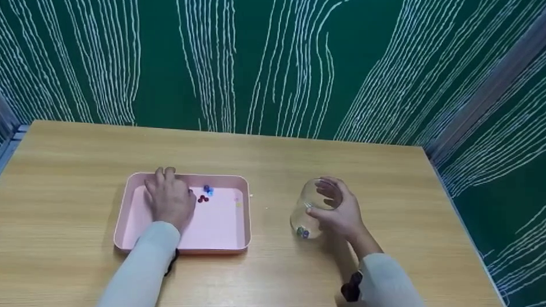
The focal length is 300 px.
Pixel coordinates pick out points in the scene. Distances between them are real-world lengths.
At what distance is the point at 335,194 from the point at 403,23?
38.1 centimetres

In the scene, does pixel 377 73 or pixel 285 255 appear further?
pixel 377 73

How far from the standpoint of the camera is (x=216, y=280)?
577 mm

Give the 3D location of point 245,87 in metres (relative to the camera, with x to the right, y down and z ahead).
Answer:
(-0.068, -0.161, 0.757)

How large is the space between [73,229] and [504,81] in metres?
1.044

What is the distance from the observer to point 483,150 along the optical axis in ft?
2.725

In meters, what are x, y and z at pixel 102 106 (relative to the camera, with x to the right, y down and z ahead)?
(-0.436, -0.121, 0.762)

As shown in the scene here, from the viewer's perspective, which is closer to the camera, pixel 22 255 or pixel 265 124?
pixel 22 255

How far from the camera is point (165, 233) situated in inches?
19.79

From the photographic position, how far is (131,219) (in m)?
0.625

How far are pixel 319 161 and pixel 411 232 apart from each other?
28.1 cm

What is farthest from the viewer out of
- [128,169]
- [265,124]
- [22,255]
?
[265,124]

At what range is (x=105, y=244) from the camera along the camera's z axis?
1.912 feet

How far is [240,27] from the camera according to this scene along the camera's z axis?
0.646 metres

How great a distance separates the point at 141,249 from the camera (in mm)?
454

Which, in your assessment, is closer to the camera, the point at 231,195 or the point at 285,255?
the point at 285,255

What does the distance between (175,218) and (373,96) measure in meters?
0.575

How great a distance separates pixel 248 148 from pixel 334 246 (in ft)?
1.098

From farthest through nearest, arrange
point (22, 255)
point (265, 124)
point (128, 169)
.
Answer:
point (265, 124) → point (128, 169) → point (22, 255)

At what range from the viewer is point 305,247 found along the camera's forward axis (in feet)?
2.167

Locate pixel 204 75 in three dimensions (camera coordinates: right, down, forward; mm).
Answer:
(-161, -183, 721)

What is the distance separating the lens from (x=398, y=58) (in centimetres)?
73.7

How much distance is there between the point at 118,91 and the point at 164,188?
0.300 meters
